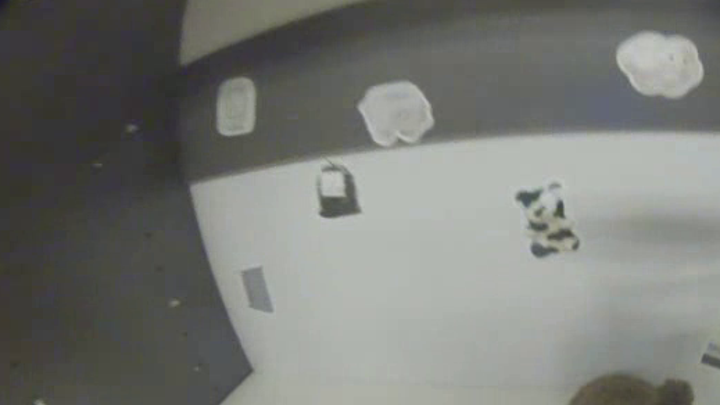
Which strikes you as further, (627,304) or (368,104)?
(368,104)

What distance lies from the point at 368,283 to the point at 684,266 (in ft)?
0.747

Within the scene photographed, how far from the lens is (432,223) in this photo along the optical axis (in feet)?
0.992

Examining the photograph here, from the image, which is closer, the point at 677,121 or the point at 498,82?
the point at 677,121

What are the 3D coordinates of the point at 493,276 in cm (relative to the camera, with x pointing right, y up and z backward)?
(8.9, -5.7, -28.8)

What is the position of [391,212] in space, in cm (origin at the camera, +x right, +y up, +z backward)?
(2.3, -0.8, -31.6)

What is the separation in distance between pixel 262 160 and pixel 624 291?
29.6cm

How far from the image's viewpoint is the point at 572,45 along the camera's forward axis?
0.237 metres

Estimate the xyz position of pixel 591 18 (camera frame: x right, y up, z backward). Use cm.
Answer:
(12.2, 13.5, -22.9)

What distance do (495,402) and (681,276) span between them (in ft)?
0.565

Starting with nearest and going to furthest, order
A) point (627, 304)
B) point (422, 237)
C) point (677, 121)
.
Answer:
1. point (677, 121)
2. point (627, 304)
3. point (422, 237)

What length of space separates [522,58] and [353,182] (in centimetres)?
14.8

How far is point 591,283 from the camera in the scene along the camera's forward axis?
25.5 cm

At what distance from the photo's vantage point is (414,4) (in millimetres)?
283

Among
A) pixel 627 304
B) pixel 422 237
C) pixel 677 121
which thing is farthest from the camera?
pixel 422 237

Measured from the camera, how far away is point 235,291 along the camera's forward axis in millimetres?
411

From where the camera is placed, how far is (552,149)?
0.254 metres

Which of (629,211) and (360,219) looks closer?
(629,211)

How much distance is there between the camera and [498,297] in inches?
11.35

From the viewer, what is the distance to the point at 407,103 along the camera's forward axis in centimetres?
29.6

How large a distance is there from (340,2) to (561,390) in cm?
37.0

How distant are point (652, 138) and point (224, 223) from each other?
34.9cm

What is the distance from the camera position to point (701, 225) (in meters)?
0.213
